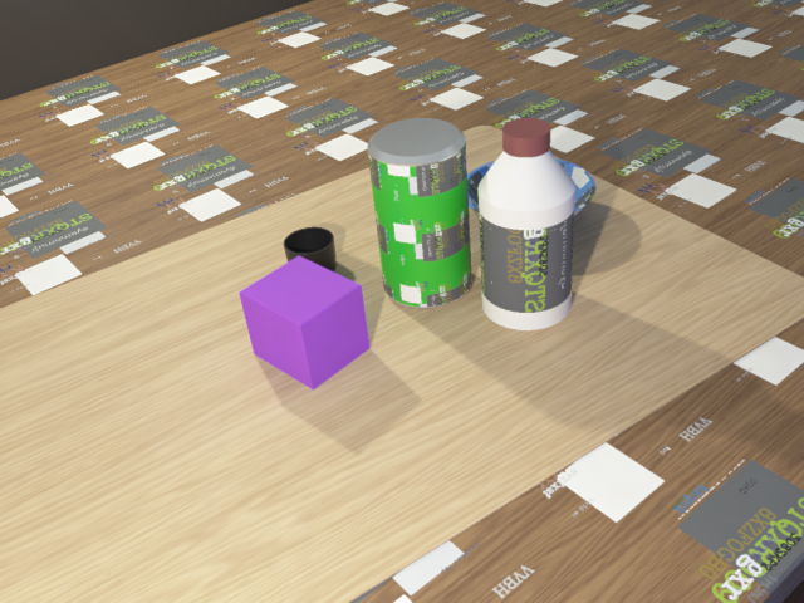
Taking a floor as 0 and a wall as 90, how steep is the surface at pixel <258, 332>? Roughly 90 deg.
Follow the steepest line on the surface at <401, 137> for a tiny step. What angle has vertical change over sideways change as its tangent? Roughly 0 deg.
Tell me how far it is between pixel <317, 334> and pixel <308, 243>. Roughly 6.2 inches.
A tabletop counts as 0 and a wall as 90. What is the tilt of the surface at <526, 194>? Roughly 56 deg.
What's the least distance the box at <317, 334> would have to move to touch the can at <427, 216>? Roughly 1.8 inches.
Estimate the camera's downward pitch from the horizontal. Roughly 36 deg.
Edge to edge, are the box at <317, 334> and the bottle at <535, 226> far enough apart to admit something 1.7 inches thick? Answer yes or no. Yes.
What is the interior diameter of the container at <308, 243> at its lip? Roughly 1.4 inches.
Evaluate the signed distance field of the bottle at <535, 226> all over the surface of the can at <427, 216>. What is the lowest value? Roughly 0.5 inches.
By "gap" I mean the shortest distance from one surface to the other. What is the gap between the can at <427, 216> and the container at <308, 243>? Roughly 1.7 inches.
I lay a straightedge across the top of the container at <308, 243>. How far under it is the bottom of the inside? Roughly 0.8 inches.
